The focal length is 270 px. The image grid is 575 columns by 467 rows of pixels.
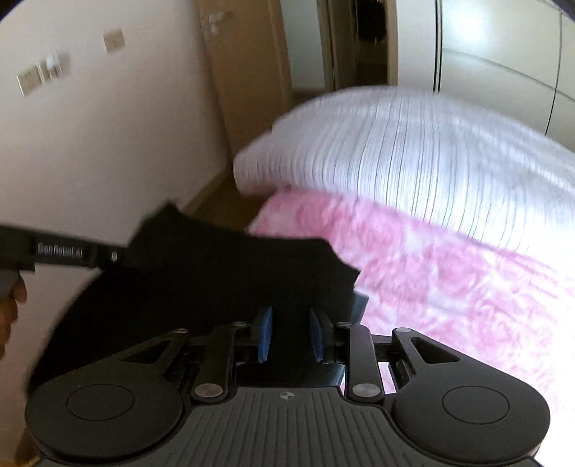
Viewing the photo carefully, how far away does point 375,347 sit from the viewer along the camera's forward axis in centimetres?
8.5

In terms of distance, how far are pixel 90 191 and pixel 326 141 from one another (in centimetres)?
98.9

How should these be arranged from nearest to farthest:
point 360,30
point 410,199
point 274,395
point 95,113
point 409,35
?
point 274,395 < point 410,199 < point 95,113 < point 409,35 < point 360,30

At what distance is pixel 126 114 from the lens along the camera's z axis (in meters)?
0.911

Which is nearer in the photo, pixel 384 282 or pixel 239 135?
pixel 384 282

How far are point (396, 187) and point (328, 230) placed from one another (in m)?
0.144

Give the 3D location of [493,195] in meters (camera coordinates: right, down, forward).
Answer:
(0.357, -0.092, 0.357)

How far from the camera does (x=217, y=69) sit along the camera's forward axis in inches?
43.25

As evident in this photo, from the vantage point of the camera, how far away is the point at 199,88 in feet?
3.957

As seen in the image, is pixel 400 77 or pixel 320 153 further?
pixel 400 77

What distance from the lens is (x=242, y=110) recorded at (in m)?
1.425

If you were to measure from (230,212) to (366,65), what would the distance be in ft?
8.493

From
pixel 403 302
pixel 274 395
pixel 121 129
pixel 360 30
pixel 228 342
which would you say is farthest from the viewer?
pixel 360 30

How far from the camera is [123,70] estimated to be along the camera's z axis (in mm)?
785

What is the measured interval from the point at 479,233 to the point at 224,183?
1.509 meters

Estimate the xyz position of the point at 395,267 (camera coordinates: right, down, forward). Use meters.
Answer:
(0.165, 0.029, 0.388)

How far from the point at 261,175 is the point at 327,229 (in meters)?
0.209

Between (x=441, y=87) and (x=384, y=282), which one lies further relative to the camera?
(x=441, y=87)

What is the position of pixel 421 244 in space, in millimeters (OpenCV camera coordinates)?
(226, -7, 414)

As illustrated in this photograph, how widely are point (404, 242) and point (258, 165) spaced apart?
340mm

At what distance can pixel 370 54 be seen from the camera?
2.403 metres

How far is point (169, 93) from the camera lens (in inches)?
41.64

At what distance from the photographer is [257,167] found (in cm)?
56.0
